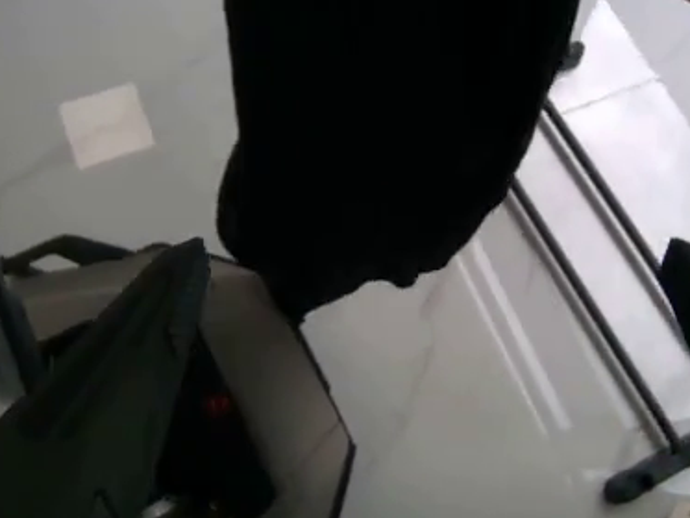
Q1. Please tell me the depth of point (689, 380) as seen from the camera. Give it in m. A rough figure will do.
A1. 0.94 meters

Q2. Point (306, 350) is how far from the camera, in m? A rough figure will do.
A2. 0.74 meters

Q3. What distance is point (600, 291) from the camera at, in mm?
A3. 987 millimeters

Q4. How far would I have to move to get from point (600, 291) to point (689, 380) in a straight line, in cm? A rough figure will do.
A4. 20 centimeters

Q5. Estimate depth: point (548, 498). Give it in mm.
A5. 893 millimeters

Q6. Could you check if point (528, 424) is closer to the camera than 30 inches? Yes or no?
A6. no

